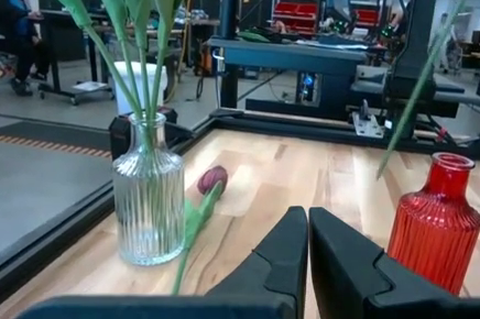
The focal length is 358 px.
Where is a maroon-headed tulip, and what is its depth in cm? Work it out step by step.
Pixel: (210, 181)
Endpoints: (196, 185), (226, 174)
Size in pixels = √((226 - 196)² + (185 - 174)²) = 32 px
Actual size ≈ 3.9 cm
Depth = focal length × actual size / size in pixels = 358 × 3.9 / 32 = 43.6 cm
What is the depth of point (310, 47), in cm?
107.2
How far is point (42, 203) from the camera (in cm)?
200.6
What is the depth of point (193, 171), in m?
0.511
